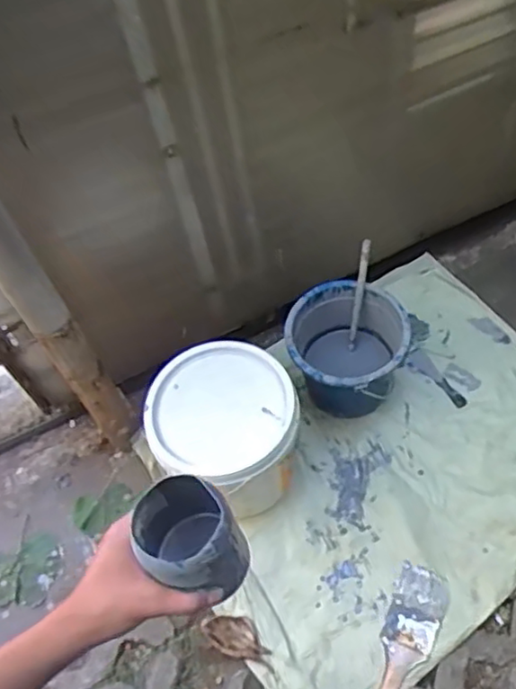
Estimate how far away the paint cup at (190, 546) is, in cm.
53.2
